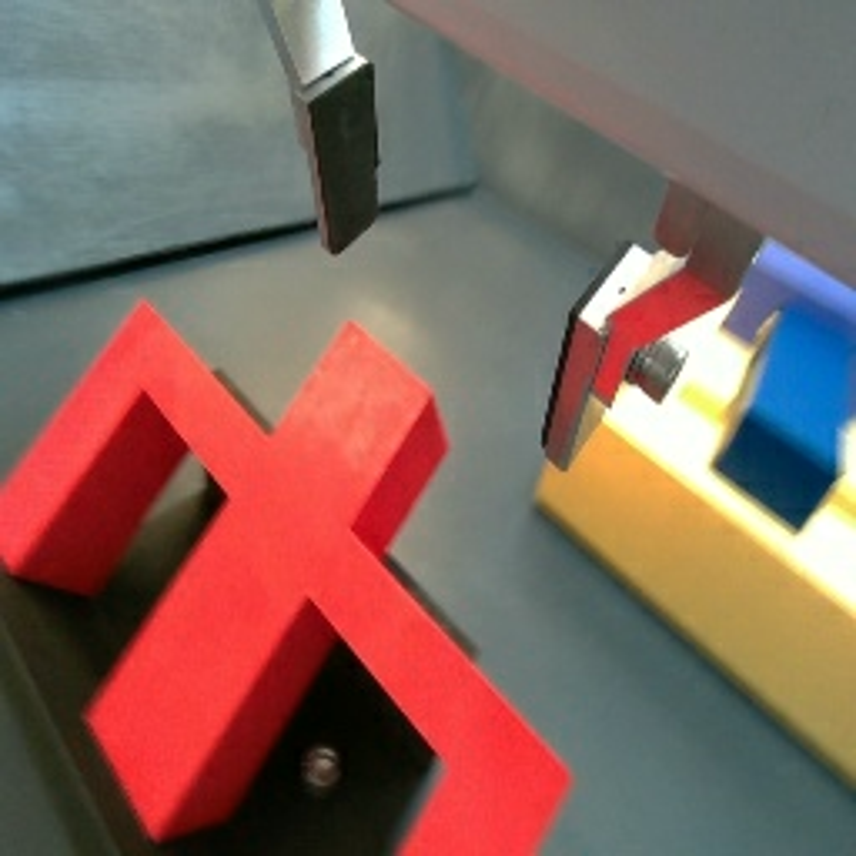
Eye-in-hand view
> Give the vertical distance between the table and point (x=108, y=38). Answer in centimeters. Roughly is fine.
8 cm.
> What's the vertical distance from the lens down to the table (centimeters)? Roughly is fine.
17 cm.
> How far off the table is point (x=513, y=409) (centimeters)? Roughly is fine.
0 cm.
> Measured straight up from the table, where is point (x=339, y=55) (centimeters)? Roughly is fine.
14 cm.
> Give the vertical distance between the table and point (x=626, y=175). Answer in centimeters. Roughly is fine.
7 cm.
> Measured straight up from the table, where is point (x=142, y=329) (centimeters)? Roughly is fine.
7 cm.
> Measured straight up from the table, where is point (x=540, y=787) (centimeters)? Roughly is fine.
7 cm.
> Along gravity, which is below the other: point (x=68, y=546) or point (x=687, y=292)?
Point (x=68, y=546).
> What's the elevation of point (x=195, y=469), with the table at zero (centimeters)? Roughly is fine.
0 cm.
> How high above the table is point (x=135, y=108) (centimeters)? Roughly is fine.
5 cm.
